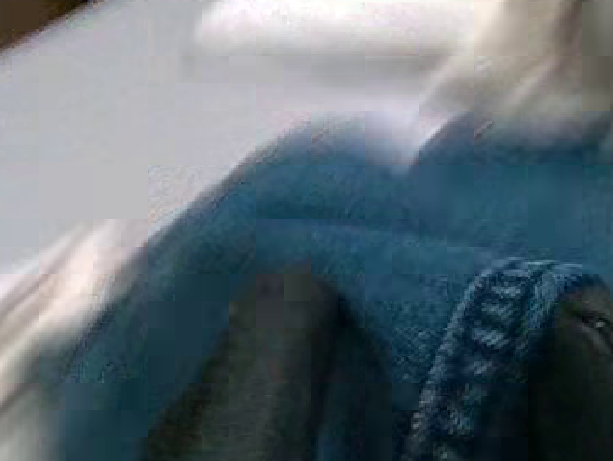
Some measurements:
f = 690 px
Tell me if the spot at pixel column 314, row 29 is farther away than the spot at pixel column 388, row 449.

yes

Tell me if the denim hem seen at column 461, row 400 is farther away than the spot at pixel column 236, row 34.

no

Tell me if the spot at pixel column 435, row 85 is farther away than the spot at pixel column 201, row 383.

yes

